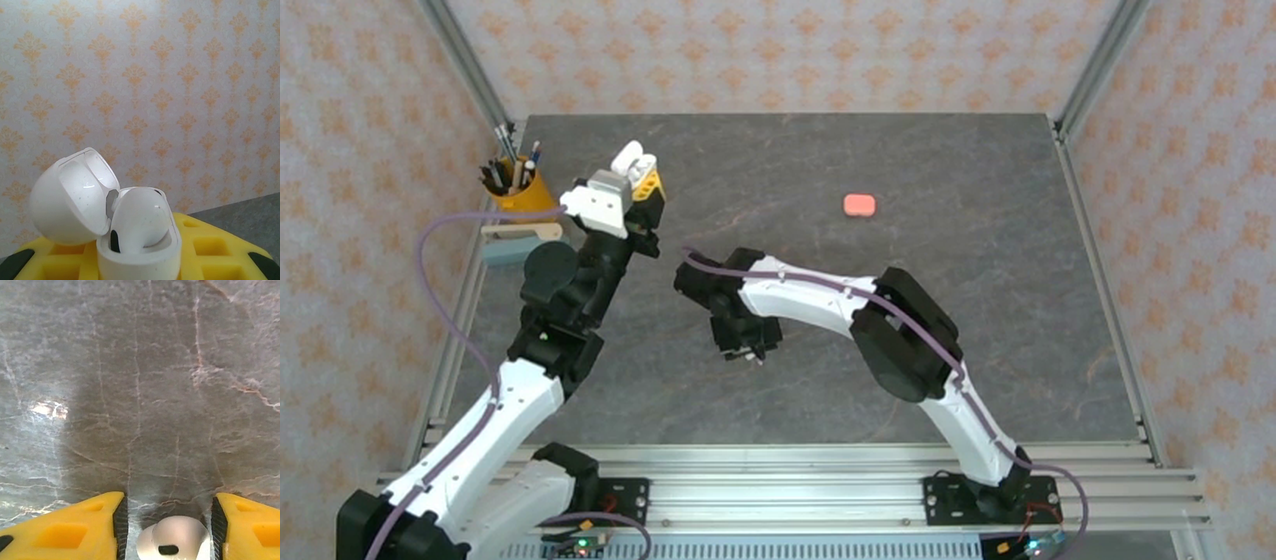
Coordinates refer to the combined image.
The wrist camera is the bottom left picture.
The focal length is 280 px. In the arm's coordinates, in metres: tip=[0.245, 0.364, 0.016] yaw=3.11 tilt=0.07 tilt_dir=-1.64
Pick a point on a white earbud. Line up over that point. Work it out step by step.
White earbud: pixel (171, 542)
Spot straight below the gripper: (171, 505)
Error right in the picture ≈ 0.000 m
Error up in the picture ≈ -0.005 m
Picture right, in the arm's axes = (cos(yaw), sin(yaw)) = (cos(3.11), sin(3.11)) = (-1.000, 0.032)
Picture up, in the arm's axes = (-sin(yaw), cos(yaw)) = (-0.032, -1.000)
Move = error right * picture right + error up * picture up = 0.000 * (-1.000, 0.032) + (-0.005) * (-0.032, -1.000) = (0.000, 0.005) m
Goal = tip + move = (0.245, 0.364) + (0.000, 0.005) = (0.245, 0.369) m
Length of the move = sqrt(0.000^2 + 0.005^2) = 0.005 m
Lined up before the move (within 0.02 m)? 0.005 < 0.02, so yes
